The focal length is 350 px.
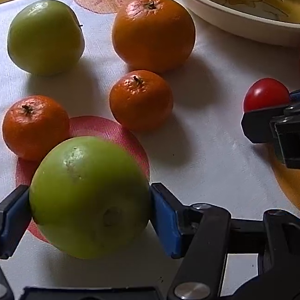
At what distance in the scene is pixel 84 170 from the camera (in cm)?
12.3

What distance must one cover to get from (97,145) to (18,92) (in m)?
0.124

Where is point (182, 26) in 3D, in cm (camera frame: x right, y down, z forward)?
(2.3, -8.0, 21.5)

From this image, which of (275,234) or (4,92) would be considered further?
(4,92)

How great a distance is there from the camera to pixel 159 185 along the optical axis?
140 millimetres

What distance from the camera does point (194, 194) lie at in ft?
0.591

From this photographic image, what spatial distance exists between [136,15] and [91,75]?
5.4 cm

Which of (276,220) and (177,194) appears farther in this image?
(177,194)

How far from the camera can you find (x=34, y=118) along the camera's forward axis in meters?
0.174

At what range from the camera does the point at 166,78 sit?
233 mm

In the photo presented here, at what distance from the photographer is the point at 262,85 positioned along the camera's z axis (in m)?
0.195

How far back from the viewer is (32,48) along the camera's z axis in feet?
0.675

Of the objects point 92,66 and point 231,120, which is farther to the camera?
point 92,66

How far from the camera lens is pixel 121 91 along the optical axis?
0.617 feet

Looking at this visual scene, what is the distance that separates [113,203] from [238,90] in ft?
0.450

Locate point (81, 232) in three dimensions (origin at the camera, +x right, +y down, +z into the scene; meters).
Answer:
(-0.024, 0.030, 0.122)

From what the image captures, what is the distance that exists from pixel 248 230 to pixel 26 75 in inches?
7.77

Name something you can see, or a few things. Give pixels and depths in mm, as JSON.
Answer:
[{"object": "big green apple", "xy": [90, 203], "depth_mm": 121}]
